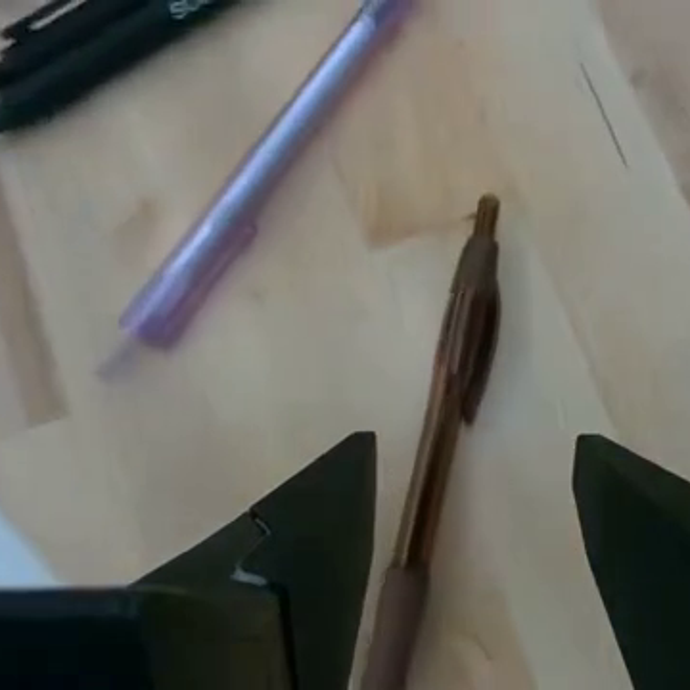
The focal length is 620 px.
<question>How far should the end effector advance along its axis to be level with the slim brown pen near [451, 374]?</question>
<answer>~54 mm.</answer>
